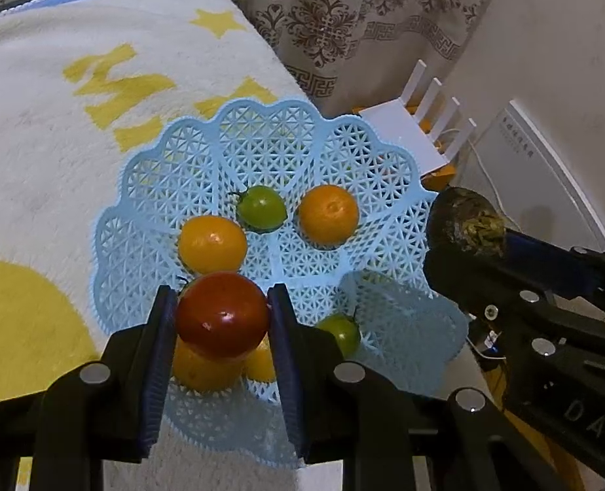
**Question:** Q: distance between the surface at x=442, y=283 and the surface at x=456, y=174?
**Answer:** 94.6 centimeters

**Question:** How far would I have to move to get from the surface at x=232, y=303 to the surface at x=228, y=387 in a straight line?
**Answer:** 11.0 centimeters

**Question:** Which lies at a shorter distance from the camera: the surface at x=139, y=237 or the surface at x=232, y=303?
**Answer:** the surface at x=232, y=303

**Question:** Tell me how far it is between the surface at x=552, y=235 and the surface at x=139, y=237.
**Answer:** 90.7 centimeters

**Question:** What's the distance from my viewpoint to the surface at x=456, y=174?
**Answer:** 100.1 centimeters

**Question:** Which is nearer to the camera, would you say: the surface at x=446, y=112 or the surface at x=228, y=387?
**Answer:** the surface at x=228, y=387

